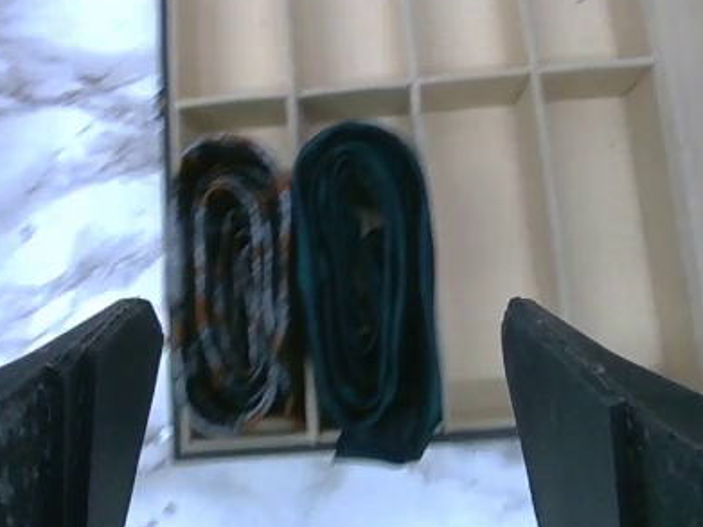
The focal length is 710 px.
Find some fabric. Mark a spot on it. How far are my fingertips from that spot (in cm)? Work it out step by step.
Where the fingertips would meet: at (326, 317), depth ≈ 14.9 cm
Fabric: at (367, 283), depth ≈ 32.3 cm
Forward = object depth − fingertip depth = 32.3 − 14.9 = 17.4 cm
Right of the fingertips ≈ 1.2 cm
Down from the fingertips ≈ 0.7 cm
Total distance = √(forward² + right² + down²) = √(17.4² + 1.2² + 0.7²) = 17.5 cm
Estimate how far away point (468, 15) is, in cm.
38.5
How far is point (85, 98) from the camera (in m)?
0.398
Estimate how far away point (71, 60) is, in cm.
40.2
